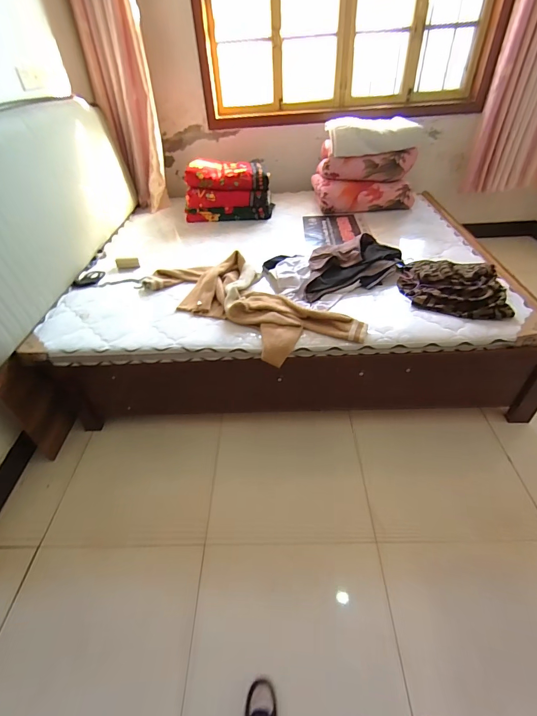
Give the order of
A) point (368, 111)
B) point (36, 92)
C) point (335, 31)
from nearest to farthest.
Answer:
point (36, 92) < point (335, 31) < point (368, 111)

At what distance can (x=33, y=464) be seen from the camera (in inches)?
54.56

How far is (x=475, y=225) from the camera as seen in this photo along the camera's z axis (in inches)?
91.54

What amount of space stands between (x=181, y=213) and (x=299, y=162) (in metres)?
0.862

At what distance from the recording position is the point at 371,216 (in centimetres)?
201.4

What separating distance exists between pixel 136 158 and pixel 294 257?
55.20 inches

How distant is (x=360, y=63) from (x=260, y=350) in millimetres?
1893

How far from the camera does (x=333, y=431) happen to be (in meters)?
1.488

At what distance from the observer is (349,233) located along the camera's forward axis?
1.821 metres

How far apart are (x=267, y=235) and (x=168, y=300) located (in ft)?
2.418

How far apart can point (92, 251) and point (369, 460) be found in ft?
5.390

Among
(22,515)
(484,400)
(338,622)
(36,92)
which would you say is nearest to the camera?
(338,622)

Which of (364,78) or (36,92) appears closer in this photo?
(36,92)

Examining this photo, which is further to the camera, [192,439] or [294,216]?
[294,216]

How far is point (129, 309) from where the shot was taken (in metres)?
1.419

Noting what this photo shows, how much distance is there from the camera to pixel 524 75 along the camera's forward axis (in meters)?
1.797

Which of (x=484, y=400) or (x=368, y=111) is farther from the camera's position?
(x=368, y=111)

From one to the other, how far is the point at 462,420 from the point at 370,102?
6.409 ft

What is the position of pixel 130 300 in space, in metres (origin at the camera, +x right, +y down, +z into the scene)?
(-0.583, -0.245, 1.466)

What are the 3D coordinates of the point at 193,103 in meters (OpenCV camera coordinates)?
(-0.456, -1.544, 2.105)

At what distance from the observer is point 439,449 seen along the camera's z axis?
142.2 centimetres

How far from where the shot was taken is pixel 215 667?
887mm

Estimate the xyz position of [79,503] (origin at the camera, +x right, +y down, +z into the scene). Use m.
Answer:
(-0.696, 0.534, 1.277)
